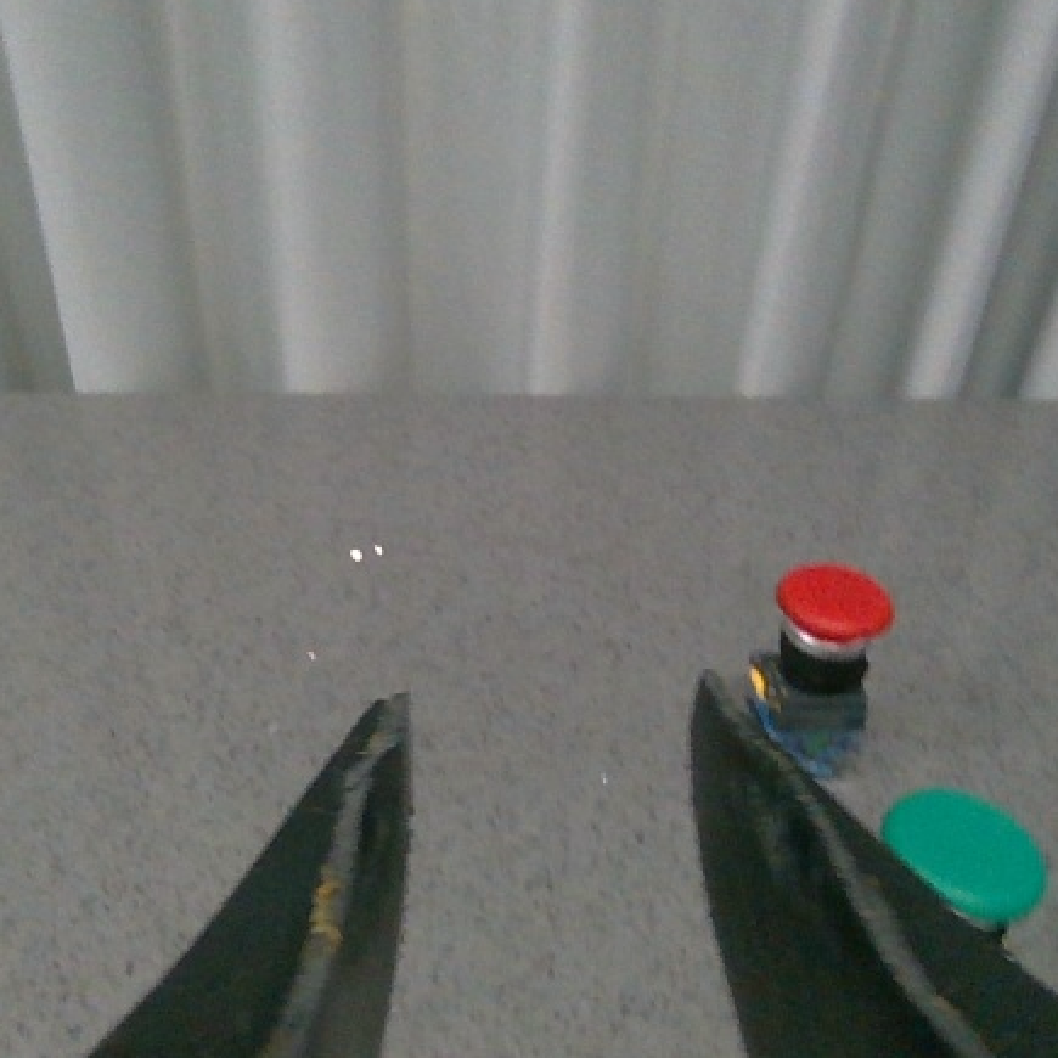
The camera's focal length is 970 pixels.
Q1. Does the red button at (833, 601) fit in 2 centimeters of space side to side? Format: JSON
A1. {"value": false}

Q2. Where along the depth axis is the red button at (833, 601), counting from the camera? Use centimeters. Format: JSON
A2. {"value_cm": 32.9}

